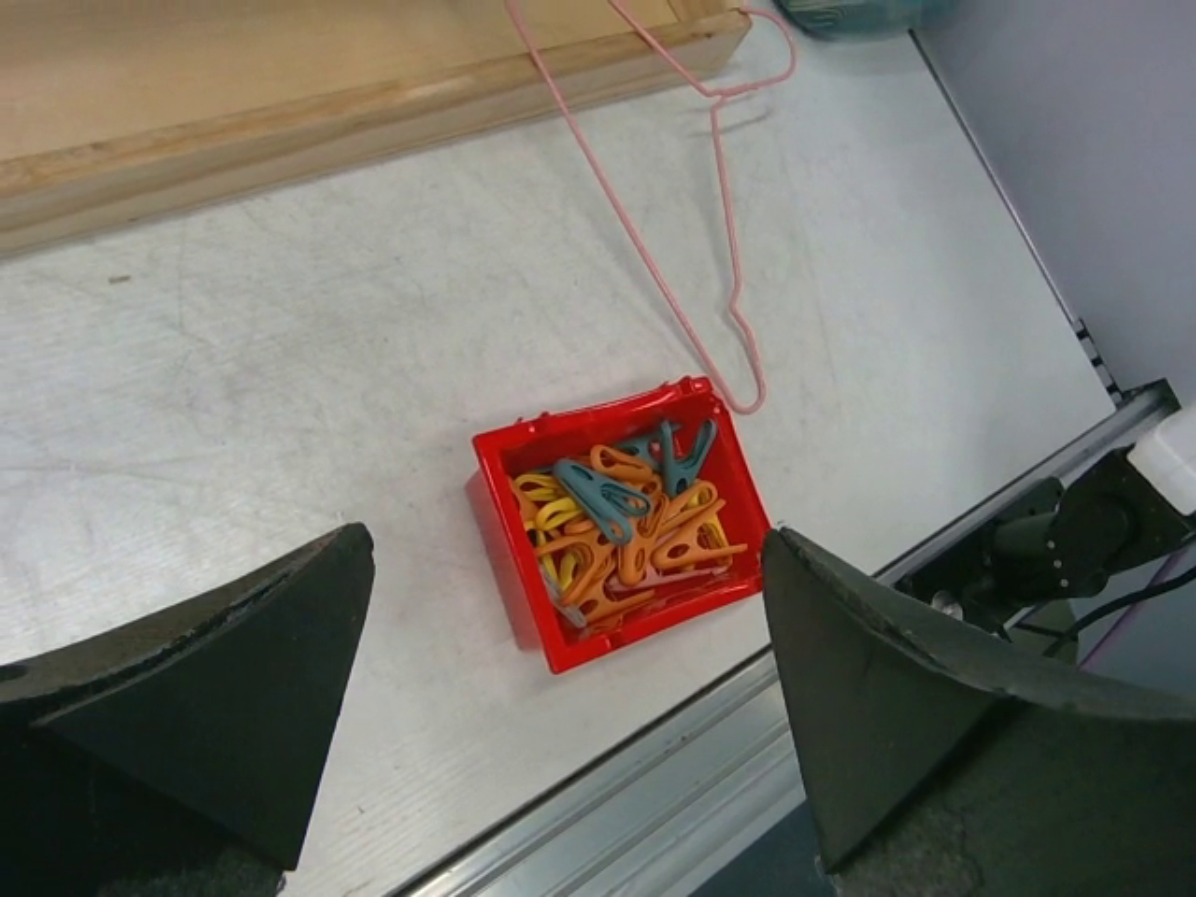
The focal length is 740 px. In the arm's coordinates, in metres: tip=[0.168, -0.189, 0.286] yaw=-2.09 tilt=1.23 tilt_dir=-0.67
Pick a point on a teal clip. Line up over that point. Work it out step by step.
Teal clip: pixel (683, 471)
Spot straight below the gripper: (393, 633)
Offset right in the picture ~ 0.155 m
Offset up in the picture ~ 0.097 m
Picture right, in the arm's axes = (cos(yaw), sin(yaw)) = (cos(-2.09), sin(-2.09)) = (-0.496, -0.868)
Picture up, in the arm's axes = (-sin(yaw), cos(yaw)) = (0.868, -0.496)
Move = offset right * picture right + offset up * picture up = 0.155 * (-0.496, -0.868) + 0.097 * (0.868, -0.496) = (0.007, -0.183) m
Target = tip + move = (0.168, -0.189) + (0.007, -0.183) = (0.175, -0.372) m
Distance to move = sqrt(0.007**2 + (-0.183)**2) = 0.183 m
Lined up to begin with (within 0.02 m)? 0.183 >= 0.02, so no
